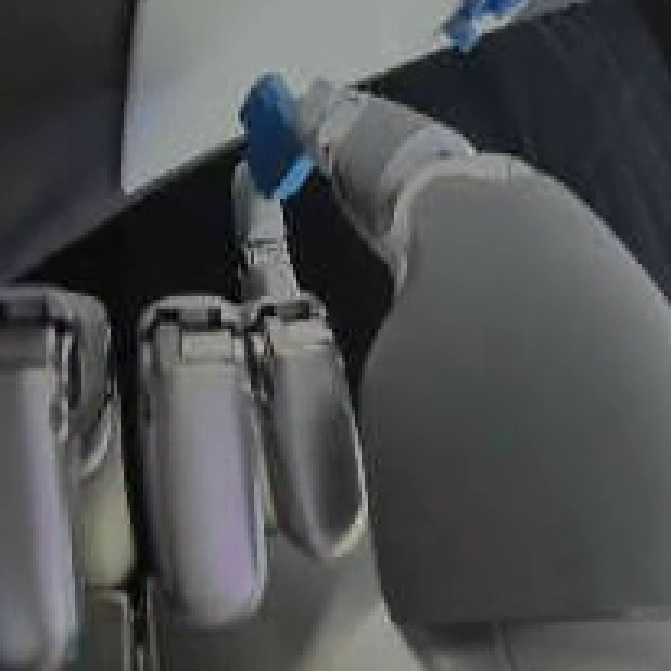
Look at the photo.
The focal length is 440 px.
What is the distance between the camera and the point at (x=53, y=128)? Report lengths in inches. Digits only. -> 4.7
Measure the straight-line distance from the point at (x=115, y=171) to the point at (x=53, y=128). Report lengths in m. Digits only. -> 0.049
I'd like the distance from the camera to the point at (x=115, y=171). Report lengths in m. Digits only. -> 0.167
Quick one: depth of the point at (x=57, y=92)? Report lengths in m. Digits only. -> 0.106
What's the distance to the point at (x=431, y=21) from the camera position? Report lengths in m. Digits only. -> 0.240
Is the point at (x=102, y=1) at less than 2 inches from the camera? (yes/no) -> No
